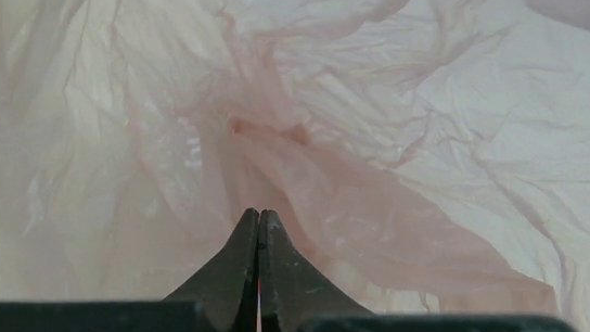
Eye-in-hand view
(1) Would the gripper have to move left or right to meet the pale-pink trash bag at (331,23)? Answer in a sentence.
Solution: Pretty sure it's right.
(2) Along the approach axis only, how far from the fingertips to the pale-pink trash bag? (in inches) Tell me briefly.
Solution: 3.0 in in the pointing direction.
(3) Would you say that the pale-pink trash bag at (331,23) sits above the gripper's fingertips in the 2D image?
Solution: Yes.
